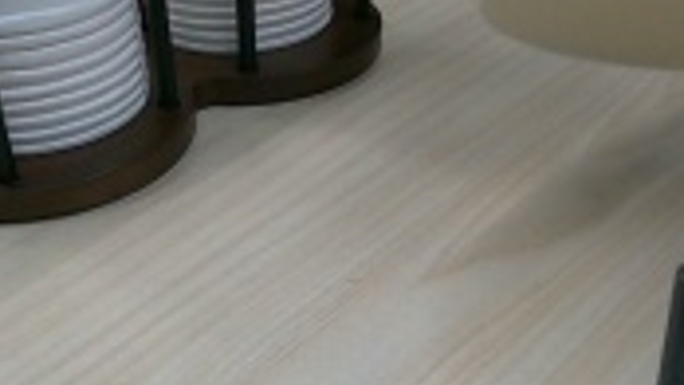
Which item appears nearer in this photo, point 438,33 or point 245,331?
point 245,331

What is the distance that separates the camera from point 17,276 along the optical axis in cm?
22.6

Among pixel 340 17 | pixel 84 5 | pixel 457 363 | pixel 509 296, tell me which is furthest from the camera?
pixel 340 17

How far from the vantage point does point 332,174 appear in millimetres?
275

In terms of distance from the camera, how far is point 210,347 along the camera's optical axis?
204 mm

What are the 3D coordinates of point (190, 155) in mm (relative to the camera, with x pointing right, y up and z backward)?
(-51, 12, -284)

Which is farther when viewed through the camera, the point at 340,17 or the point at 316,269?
the point at 340,17

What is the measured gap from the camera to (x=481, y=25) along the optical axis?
381 mm

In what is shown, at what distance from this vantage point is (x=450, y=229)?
0.818 feet

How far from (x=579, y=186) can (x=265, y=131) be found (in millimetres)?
104

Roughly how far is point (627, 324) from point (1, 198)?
0.17 metres

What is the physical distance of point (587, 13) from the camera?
215 mm

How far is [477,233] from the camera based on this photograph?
0.814 ft

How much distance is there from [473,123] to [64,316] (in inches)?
6.23

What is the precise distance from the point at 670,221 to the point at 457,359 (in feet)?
0.29

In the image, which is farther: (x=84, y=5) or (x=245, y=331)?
(x=84, y=5)

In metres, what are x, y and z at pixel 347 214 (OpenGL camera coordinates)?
(0.001, -0.007, -0.256)

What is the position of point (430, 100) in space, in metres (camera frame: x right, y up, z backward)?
(0.031, 0.033, -0.320)

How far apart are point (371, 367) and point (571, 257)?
7.1 cm

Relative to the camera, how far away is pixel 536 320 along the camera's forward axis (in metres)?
0.22

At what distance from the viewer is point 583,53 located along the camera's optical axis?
0.795 ft

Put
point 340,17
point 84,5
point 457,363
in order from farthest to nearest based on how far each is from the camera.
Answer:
point 340,17 → point 84,5 → point 457,363

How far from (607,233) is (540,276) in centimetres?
3.0
